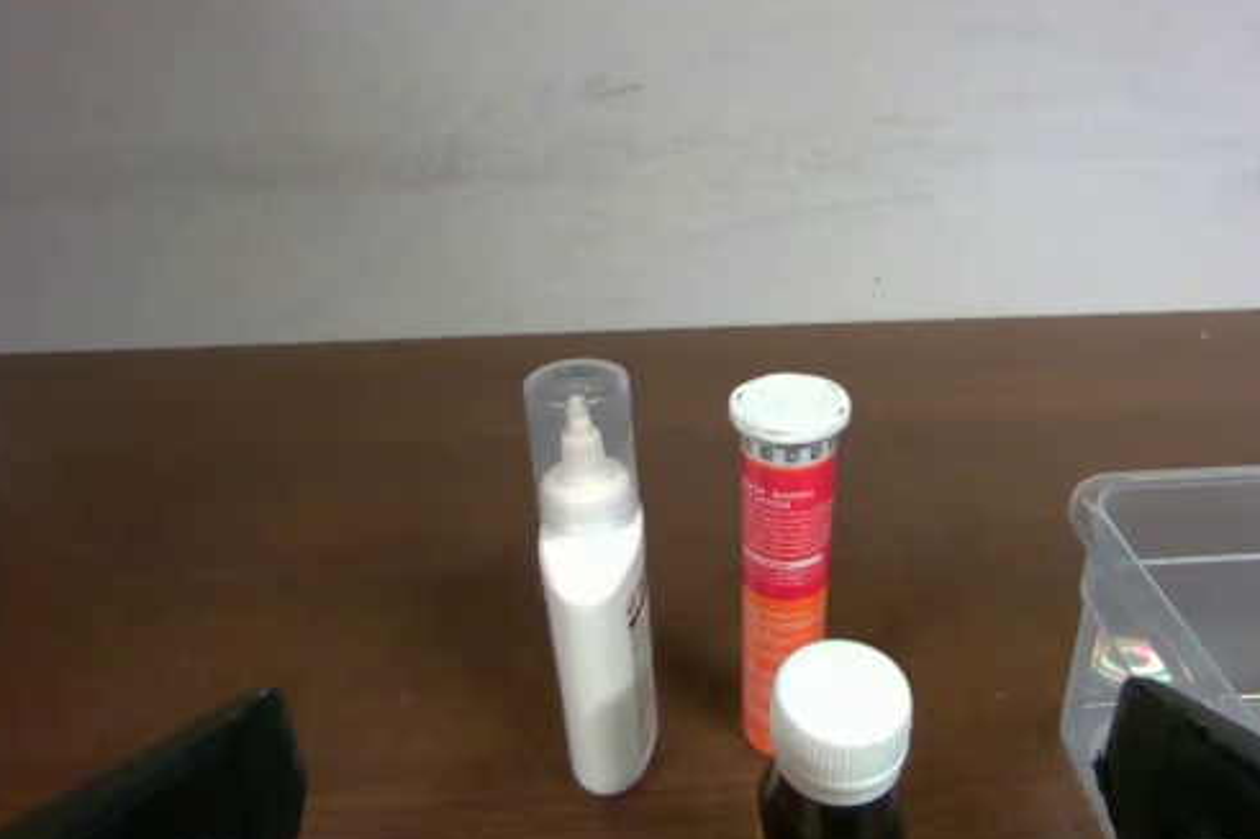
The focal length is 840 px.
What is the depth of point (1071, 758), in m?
0.29
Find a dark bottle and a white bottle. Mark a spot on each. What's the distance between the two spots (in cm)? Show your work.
Dark bottle: pixel (842, 701), depth ≈ 17.5 cm
White bottle: pixel (591, 537), depth ≈ 24.4 cm
Offset across the image ≈ 6.8 cm
Depth offset = 24.4 − 17.5 = 6.9 cm
Distance = √(offset across the image² + depth offset²) = √(6.8² + 6.9²) = 9.7 cm
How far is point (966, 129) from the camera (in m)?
0.56
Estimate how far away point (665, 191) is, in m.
0.58
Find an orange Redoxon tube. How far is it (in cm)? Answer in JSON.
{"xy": [791, 406], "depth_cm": 23.6}
